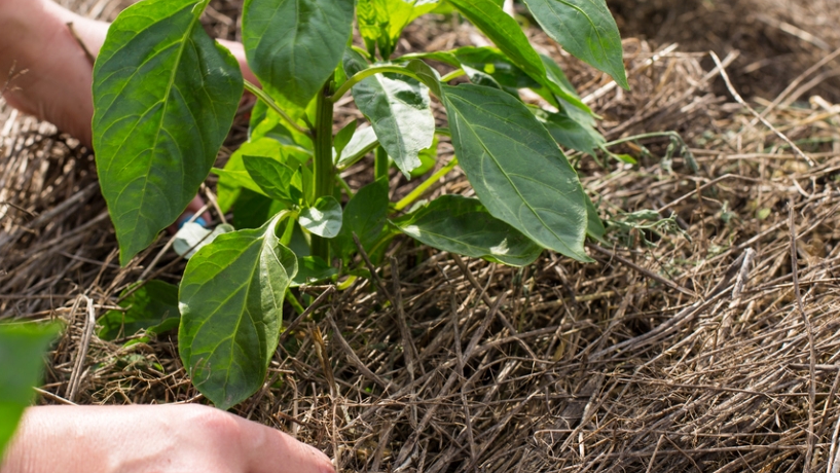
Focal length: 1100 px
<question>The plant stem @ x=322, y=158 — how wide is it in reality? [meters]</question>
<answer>0.008 meters</answer>
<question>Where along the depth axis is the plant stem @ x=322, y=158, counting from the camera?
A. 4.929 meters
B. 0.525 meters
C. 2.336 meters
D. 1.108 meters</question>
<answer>B. 0.525 meters</answer>
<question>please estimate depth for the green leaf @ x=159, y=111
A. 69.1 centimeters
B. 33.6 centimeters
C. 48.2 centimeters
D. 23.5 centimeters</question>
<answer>C. 48.2 centimeters</answer>
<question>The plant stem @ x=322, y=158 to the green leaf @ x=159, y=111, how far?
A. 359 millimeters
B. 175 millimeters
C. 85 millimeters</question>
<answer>C. 85 millimeters</answer>
